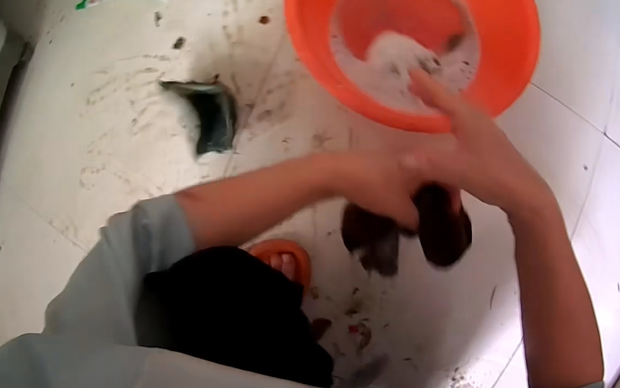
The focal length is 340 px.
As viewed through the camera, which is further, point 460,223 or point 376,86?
point 376,86

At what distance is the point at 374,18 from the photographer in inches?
19.40

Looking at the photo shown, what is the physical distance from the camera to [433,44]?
48.4 centimetres

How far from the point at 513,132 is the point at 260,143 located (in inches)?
16.58

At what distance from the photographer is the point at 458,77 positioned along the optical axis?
0.460m

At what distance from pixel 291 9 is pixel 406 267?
0.403 m

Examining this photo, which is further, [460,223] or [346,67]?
[346,67]

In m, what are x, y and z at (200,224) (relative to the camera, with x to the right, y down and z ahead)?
(-0.082, 0.023, 0.245)

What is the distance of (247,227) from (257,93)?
0.980ft

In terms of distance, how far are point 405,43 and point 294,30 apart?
0.601 ft

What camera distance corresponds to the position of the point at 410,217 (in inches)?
11.76

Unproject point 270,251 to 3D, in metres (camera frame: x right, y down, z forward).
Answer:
(-0.059, 0.086, 0.506)

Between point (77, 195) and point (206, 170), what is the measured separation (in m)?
0.290

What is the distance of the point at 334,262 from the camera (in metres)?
0.513

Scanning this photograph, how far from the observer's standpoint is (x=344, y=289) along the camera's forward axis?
0.515m

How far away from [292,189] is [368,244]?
14.0 cm

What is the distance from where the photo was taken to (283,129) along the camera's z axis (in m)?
0.503

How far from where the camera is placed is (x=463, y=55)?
18.05 inches

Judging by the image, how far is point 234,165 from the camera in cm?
51.9

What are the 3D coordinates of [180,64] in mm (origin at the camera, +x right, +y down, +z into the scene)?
(-219, -212, 509)
